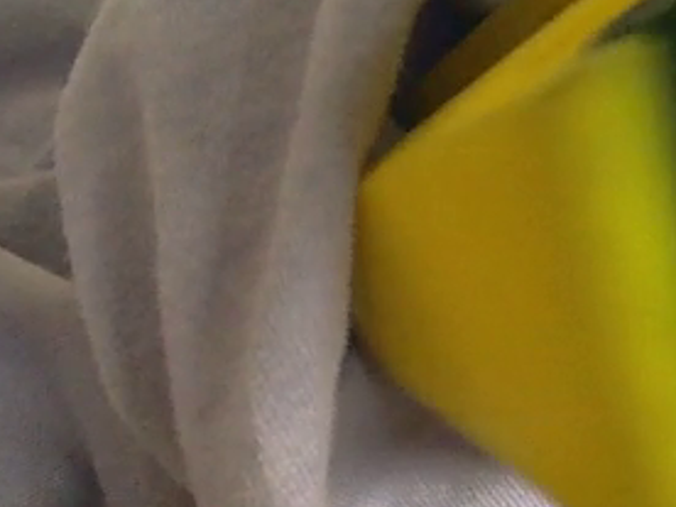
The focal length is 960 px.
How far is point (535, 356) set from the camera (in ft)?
0.195

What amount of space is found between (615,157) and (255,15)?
0.042 m

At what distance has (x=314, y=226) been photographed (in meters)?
0.073

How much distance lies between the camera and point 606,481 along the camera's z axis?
58 mm

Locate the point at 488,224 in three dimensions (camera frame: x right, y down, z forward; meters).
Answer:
(0.009, -0.002, 0.058)

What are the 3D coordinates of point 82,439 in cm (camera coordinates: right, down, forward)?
(-3.1, 2.3, 11.2)

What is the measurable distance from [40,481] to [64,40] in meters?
0.093

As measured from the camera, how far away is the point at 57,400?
0.113 meters

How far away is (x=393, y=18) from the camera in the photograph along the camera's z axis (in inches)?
2.88

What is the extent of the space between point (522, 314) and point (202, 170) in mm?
33

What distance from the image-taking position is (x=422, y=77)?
108 mm

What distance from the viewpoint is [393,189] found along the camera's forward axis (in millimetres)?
68

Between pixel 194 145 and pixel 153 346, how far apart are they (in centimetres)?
2.0

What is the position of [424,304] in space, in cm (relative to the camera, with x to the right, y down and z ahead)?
(0.6, 0.4, 7.1)

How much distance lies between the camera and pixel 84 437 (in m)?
0.113

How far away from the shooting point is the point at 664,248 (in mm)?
48

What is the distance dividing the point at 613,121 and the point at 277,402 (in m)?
0.035

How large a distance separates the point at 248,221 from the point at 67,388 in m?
0.049
